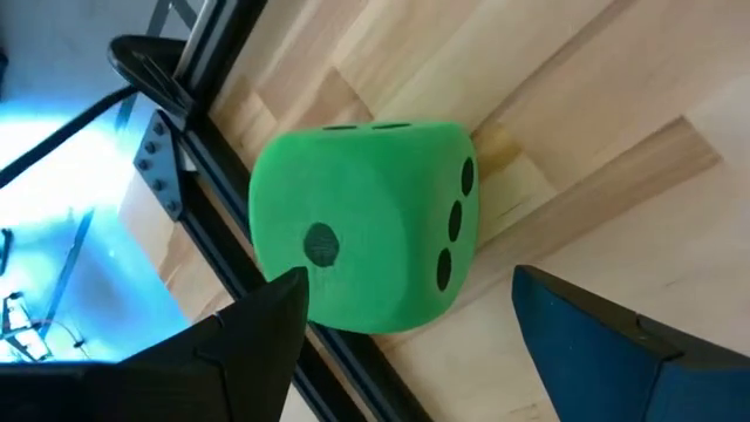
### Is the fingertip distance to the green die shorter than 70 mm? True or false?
True.

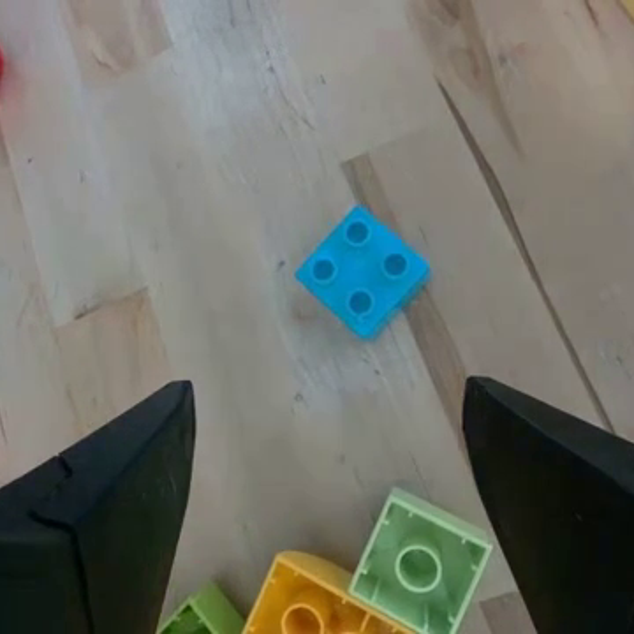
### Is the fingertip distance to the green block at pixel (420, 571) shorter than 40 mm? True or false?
False.

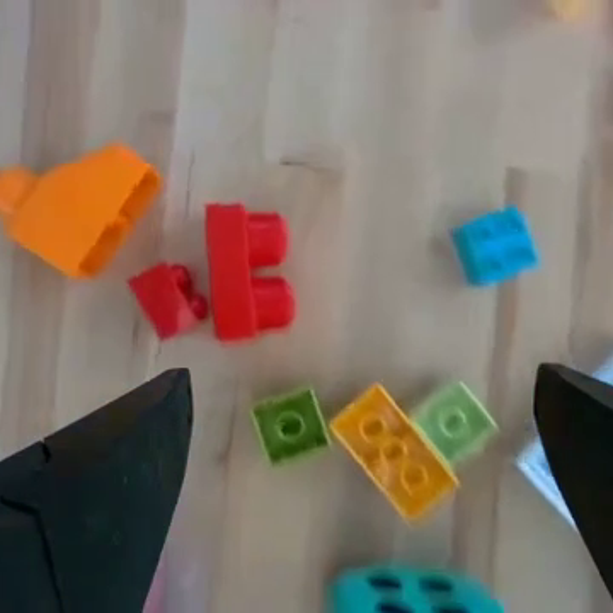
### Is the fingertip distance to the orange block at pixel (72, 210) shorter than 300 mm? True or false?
True.

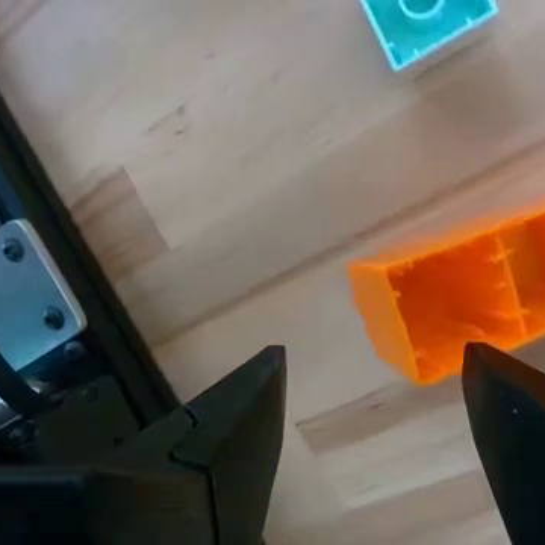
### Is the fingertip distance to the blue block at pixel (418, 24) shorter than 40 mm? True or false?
False.

